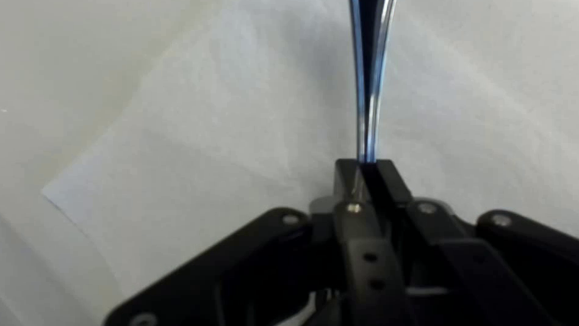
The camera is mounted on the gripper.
The z-distance from the camera to the silver spoon located at x=371, y=46 is 15.1 cm.
In camera coordinates, the napkin located at x=229, y=126 has a depth of 20.8 cm.
The surface at x=56, y=43 appears at a camera distance of 23.6 cm.
From the camera's viewpoint, the farther of the surface at x=561, y=118 and the surface at x=32, y=300 is the surface at x=32, y=300.
The picture puts the surface at x=487, y=220 at a depth of 12.2 cm.
The surface at x=158, y=168 is at a depth of 21.6 cm.
The picture puts the surface at x=76, y=11 at a depth of 23.4 cm.
The straight-line distance between the silver spoon located at x=371, y=46 and the napkin located at x=229, y=126 is 8.3 cm.
